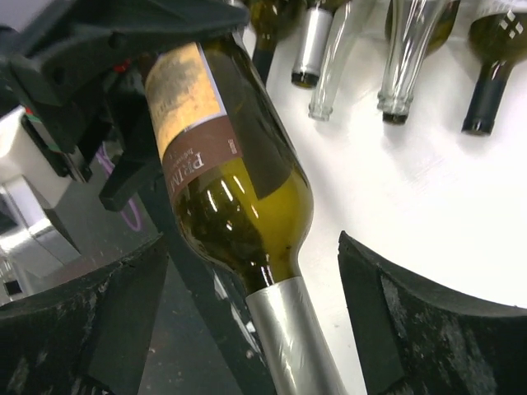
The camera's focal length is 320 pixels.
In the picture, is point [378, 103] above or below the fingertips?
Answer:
above
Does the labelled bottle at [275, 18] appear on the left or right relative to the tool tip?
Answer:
right
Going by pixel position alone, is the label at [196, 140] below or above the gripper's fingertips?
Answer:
above
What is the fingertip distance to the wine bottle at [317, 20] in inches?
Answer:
10.1 in
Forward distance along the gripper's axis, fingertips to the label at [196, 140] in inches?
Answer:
1.6 in
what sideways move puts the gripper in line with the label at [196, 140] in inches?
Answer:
1.0 in to the left
